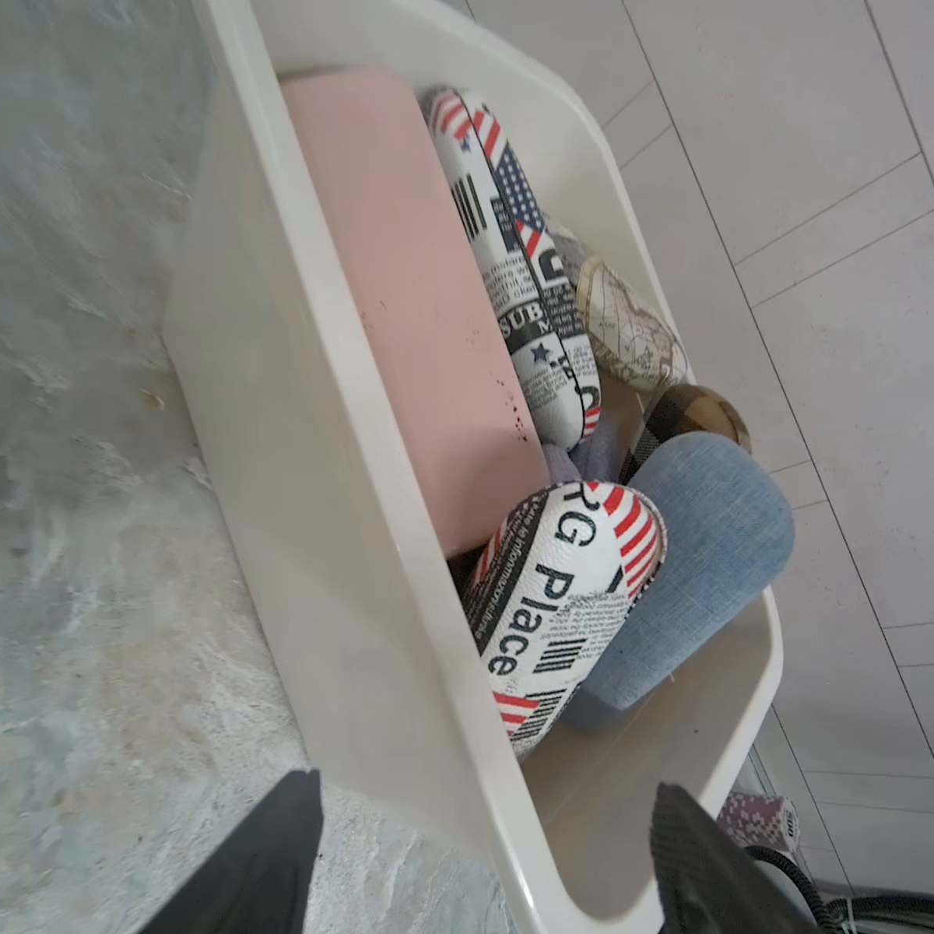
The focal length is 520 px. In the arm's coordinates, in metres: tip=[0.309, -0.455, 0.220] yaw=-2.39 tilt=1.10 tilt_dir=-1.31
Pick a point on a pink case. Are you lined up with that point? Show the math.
Pink case: pixel (353, 111)
Spot straight below the gripper: (182, 767)
Gap right in the picture: about -0.031 m, after correcting for the viewing angle (in raw pixels, the point is right of the landing spot)
Gap up in the picture: about 0.195 m
Picture right, in the arm's axes = (cos(yaw), sin(yaw)) = (cos(-2.39), sin(-2.39)) = (-0.731, -0.683)
Picture up, in the arm's axes = (-sin(yaw), cos(yaw)) = (0.683, -0.731)
Move = gap right * picture right + gap up * picture up = -0.031 * (-0.731, -0.683) + 0.195 * (0.683, -0.731) = (0.156, -0.121) m
New position = tip + move = (0.309, -0.455) + (0.156, -0.121) = (0.465, -0.576) m
Length of the move = sqrt(0.156^2 + (-0.121)^2) = 0.197 m
Lined up (within 0.02 m)? 0.197 >= 0.02, so no
